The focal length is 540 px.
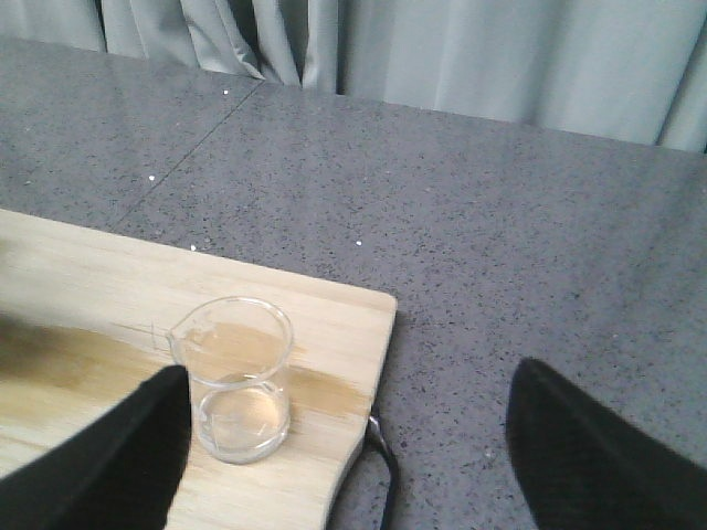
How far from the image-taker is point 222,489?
9.25 inches

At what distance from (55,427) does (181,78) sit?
1.488 ft

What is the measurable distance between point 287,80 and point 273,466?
475 mm

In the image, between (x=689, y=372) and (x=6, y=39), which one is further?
(x=6, y=39)

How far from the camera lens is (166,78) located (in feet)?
1.985

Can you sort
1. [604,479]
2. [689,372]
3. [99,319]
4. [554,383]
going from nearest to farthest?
[604,479] → [554,383] → [99,319] → [689,372]

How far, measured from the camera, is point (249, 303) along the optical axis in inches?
9.46

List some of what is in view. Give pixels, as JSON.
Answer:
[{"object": "beaker", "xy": [238, 381]}]

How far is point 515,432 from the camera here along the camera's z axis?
11.3 cm

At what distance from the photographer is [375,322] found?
317mm

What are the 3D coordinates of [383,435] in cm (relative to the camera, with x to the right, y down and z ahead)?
(1.3, 9.2, 27.3)

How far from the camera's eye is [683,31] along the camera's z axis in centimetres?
49.7

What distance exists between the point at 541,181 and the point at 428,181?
0.106 meters

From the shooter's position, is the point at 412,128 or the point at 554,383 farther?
the point at 412,128

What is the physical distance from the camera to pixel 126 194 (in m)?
0.431

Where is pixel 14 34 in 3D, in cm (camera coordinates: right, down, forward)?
(-42.2, -26.9, 67.0)

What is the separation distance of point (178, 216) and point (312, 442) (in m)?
0.228

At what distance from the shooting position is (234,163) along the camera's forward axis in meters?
0.480
